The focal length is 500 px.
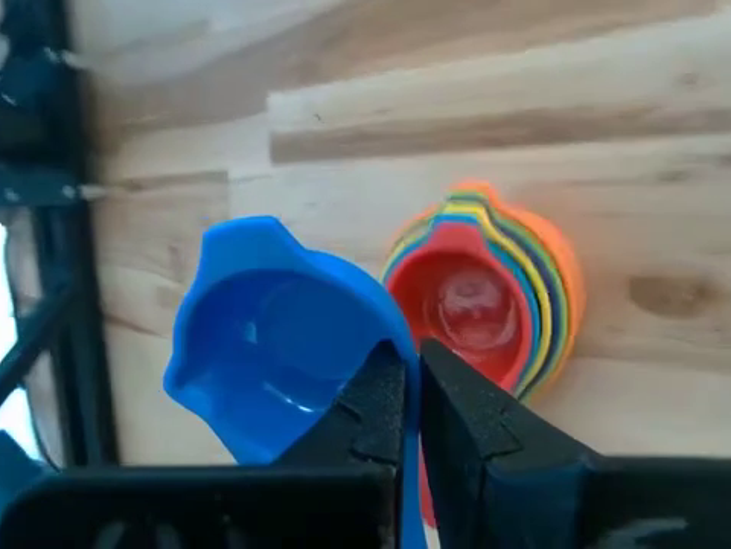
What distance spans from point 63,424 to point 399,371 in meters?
0.53

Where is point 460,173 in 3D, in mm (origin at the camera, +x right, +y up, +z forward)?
(48, 51, 250)

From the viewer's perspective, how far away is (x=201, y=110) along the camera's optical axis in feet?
1.13

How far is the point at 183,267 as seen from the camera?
1.255 feet

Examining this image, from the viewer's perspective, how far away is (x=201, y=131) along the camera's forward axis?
34.8 cm

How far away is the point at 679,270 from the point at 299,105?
0.720ft

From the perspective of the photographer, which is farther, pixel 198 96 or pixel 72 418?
pixel 72 418

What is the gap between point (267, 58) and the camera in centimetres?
30.7

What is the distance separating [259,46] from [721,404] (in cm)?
30.9

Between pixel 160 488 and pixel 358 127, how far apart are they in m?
0.26

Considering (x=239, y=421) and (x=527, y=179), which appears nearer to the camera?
(x=239, y=421)

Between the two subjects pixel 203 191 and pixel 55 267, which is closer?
pixel 203 191

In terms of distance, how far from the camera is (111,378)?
46.9 cm

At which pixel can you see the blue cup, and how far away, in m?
[267, 336], 0.120 m

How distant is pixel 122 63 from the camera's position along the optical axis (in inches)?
15.20

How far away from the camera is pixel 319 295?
111mm

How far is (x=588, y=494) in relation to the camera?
38mm

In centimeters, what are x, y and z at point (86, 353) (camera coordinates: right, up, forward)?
(-26.0, -7.3, 45.5)
